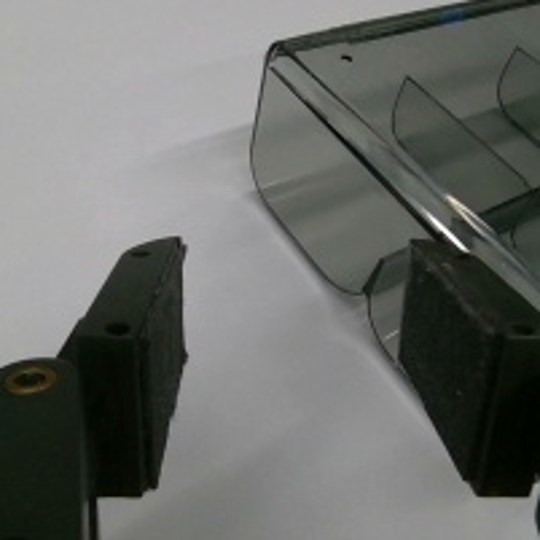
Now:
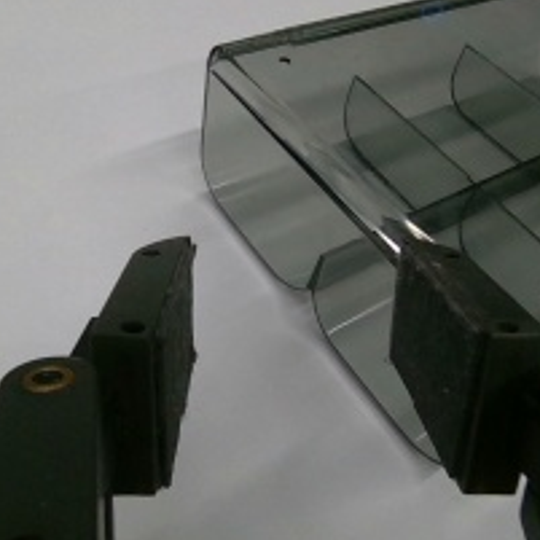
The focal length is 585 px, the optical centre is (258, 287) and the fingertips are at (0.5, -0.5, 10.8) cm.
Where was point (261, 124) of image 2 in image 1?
[322, 121]
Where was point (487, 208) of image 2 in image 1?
out of view
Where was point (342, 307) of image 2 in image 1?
[396, 312]
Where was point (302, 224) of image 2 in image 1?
[355, 225]
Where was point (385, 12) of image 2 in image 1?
[439, 11]
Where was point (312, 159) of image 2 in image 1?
[375, 157]
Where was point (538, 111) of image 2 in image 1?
out of view
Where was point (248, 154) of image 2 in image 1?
[302, 152]
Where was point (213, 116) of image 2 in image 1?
[267, 113]
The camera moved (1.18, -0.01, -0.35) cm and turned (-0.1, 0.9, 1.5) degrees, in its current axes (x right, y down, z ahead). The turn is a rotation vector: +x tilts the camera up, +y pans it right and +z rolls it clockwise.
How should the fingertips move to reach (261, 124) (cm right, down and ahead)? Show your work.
Match in image 1: (322, 121)
Lens distortion: small
Without the rotation = (322, 121) rotated by (0.1, -0.9, -1.5) degrees = (308, 119)
Shift in x = 308 - 261 = 47 px
Pixels from centre = 308 - 258 = 50 px
Depth = (focal length · move right - pixels from centre · move ahead) / shift = (585 · 1.18 - 50 · (-0.35)) / 47 = (690.3 - (-17.5)) / 47 = 707.8 / 47 = 15.1 cm
Right of the camera = (x - centre x) · depth / focal length = (261 - 258) · 15.1 / 585 = 0.1 cm
Down from the camera = (y - centre y) · depth / focal length = (124 - 287) · 15.1 / 585 = -4.2 cm
From the fingertips = (right, down, depth) - fingertips = (0.1, -4.2, 15.1) - (0.5, -0.5, 10.8) = (-0.4, -3.7, 4.3) cm
Between the fingers? no
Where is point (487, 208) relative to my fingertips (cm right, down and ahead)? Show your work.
Match in image 1: out of view, so can't triangulate
Depth ≈ 18.7 cm
Right of the camera = (x - centre x) · depth / focal length = (487 - 258) · 18.7 / 585 = 7.3 cm
Down from the camera = (y - centre y) · depth / focal length = (208 - 287) · 18.7 / 585 = -2.5 cm
From the fingertips = (right, down, depth) - fingertips = (7.3, -2.5, 18.7) - (0.5, -0.5, 10.8) = (6.8, -2.0, 7.9) cm
Between the fingers? no
